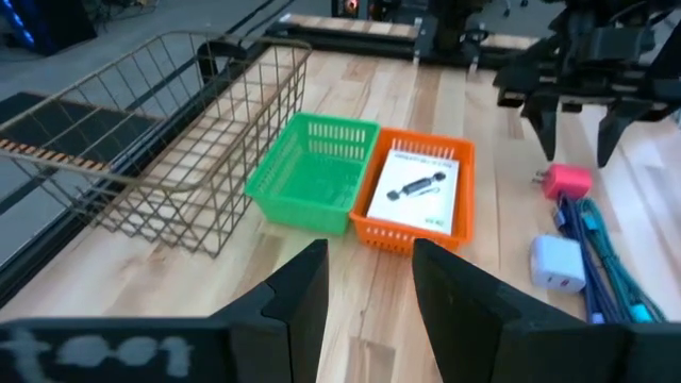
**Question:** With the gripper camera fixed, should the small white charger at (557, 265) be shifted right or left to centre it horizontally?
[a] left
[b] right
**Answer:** [a]

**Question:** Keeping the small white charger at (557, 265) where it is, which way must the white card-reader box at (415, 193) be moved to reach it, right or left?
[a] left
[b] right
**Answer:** [b]

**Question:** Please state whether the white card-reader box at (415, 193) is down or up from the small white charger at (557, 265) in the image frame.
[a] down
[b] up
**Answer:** [b]

